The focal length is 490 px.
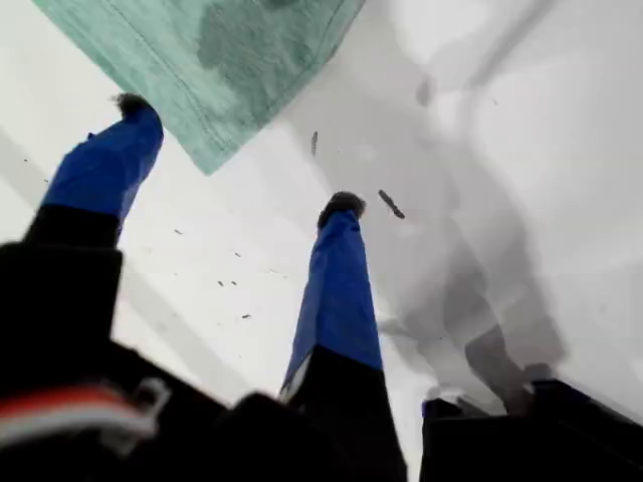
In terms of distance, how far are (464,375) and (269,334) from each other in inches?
4.25

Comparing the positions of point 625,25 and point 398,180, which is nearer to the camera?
point 625,25

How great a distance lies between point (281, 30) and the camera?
0.182 meters

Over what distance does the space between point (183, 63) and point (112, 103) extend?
0.155 feet

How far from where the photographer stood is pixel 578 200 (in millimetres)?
176

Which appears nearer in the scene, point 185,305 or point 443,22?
point 443,22

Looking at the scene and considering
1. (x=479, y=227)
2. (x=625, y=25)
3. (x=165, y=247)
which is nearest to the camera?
(x=625, y=25)

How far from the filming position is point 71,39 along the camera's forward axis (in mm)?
215

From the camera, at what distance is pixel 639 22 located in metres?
0.142

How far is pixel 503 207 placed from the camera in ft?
0.620

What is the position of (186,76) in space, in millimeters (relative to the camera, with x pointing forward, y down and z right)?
(207, -69, -55)

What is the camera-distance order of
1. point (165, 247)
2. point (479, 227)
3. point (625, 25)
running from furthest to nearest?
1. point (165, 247)
2. point (479, 227)
3. point (625, 25)

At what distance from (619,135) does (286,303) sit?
168 millimetres

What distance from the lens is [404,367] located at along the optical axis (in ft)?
0.847

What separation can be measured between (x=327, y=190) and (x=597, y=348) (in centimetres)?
13.2

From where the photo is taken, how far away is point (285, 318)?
270mm

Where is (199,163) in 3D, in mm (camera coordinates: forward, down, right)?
(231, -37, -56)

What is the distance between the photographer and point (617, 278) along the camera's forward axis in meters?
0.188

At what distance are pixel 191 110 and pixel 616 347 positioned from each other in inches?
8.12

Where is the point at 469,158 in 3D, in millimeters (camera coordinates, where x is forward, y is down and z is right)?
(184, -31, 56)

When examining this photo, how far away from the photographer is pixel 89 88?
22.8 centimetres

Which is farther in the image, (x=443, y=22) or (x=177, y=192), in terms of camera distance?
(x=177, y=192)

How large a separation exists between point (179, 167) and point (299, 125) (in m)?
0.070
